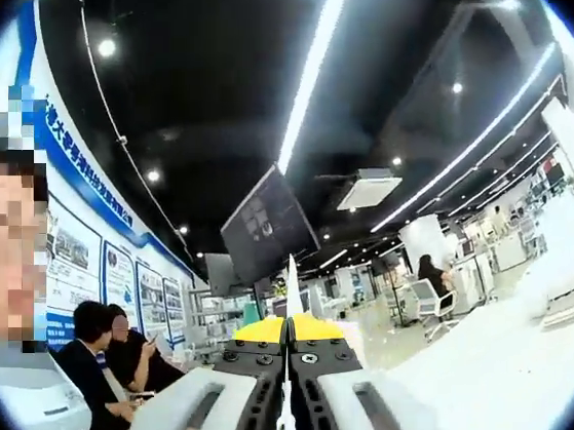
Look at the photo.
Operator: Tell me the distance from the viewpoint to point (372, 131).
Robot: 259.6 centimetres
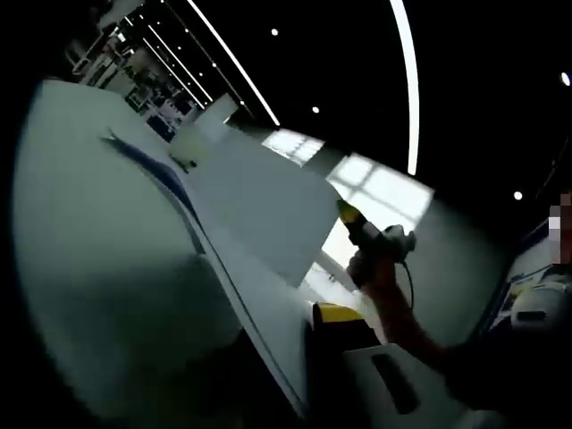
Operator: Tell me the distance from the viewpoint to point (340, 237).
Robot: 253.1 centimetres
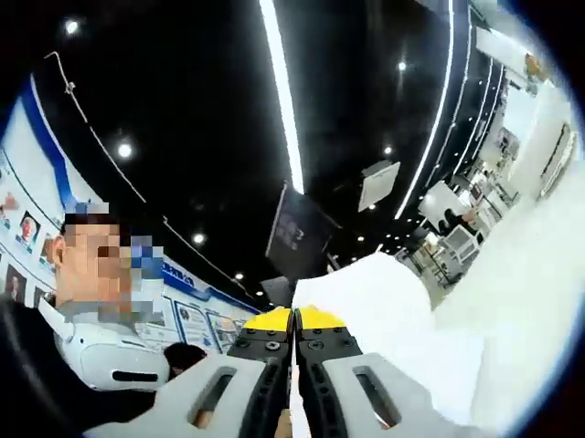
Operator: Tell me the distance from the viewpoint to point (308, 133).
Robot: 234.4 centimetres
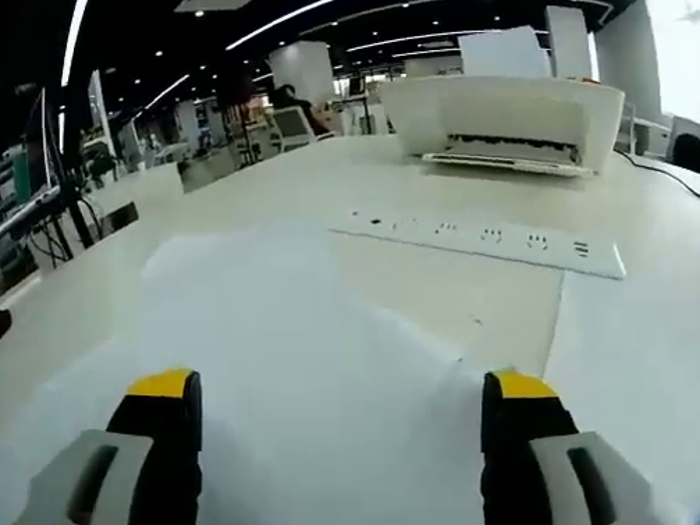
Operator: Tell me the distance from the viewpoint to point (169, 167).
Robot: 163.1 centimetres
